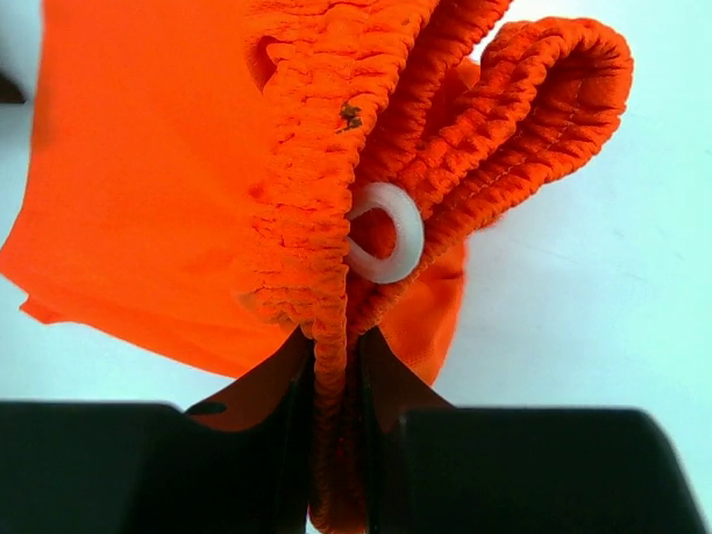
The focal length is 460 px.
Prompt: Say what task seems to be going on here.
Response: The gripper seems to be picking up or handling a piece of fabric, perhaps a garment.

Prompt: What is the distance between the camera and the bunched elastic waistband near [337, 324]? Reply in plain English.
Response: It's 10.4cm away.

Prompt: In this photo, does the spot at [711, 65] lie less than 10cm from the point the shot was taken from? Answer yes or no.
Response: No

Prompt: Checking: how far is the spot at [236, 20] from the bunched elastic waistband near [337, 324]? Reply in plain English.
Response: Somewhere around 24.9cm.

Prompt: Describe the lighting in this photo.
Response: The lighting is bright, with a pale, slightly bluish background and strongly saturated colours.

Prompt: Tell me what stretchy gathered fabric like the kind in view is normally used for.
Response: It is normally used to make part of a garment, such as a waistband, fit snugly.

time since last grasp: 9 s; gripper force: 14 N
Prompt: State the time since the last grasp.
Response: The time since the last grasp is 9 s.

